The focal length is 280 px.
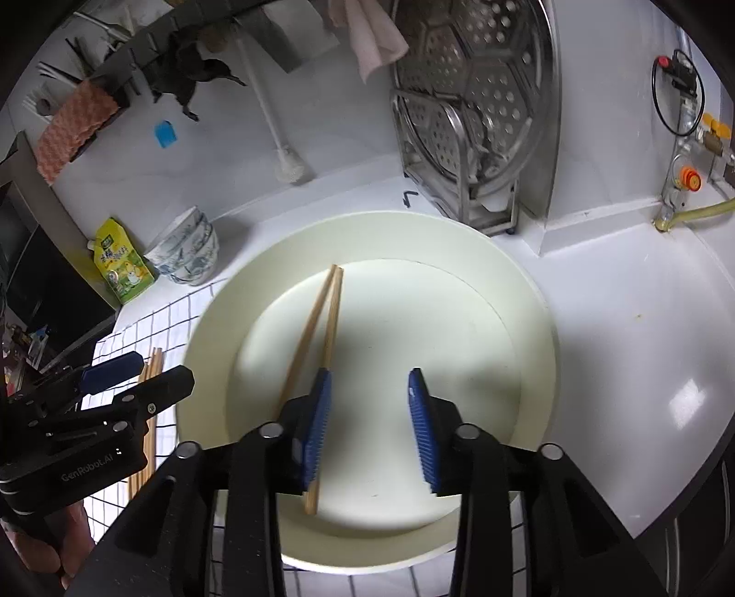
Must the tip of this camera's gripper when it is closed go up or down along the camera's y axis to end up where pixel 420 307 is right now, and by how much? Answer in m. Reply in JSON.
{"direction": "up", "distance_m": 0.041}

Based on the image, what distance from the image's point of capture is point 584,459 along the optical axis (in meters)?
0.153

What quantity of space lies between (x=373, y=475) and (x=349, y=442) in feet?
0.101

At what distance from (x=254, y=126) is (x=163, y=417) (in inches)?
16.94

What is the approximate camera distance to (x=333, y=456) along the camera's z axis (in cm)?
18.8

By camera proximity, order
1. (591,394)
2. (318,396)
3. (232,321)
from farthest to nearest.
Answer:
1. (232,321)
2. (591,394)
3. (318,396)

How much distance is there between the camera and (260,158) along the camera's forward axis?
384 millimetres

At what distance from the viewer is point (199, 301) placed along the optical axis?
1.147 ft

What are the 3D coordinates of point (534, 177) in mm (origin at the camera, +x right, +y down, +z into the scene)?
(182, -149, 247)

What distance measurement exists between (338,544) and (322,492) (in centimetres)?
4.5

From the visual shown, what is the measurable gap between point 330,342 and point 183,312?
0.260 meters

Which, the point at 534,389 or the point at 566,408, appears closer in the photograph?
the point at 534,389

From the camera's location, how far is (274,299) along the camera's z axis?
293 millimetres

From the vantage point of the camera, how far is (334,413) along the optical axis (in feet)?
0.682

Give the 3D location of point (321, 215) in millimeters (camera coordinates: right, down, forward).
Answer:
(-76, -156, 429)

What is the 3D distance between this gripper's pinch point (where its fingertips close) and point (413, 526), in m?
0.108

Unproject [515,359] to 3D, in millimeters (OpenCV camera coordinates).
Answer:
(116, 37, 200)

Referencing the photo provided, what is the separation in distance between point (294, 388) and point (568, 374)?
24.0 cm

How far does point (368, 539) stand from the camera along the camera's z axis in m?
0.141

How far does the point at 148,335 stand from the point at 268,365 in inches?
11.07

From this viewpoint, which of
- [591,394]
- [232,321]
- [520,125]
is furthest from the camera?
[232,321]

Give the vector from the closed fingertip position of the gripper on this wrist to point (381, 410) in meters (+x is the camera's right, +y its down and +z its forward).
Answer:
(0.008, 0.037, 0.073)

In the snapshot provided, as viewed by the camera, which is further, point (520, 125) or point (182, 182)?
point (182, 182)

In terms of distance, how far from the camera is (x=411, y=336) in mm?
235

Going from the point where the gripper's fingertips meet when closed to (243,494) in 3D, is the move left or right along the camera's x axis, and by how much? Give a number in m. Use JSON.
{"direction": "left", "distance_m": 0.029}

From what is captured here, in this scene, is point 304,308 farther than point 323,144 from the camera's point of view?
No

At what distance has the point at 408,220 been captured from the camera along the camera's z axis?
0.825 ft
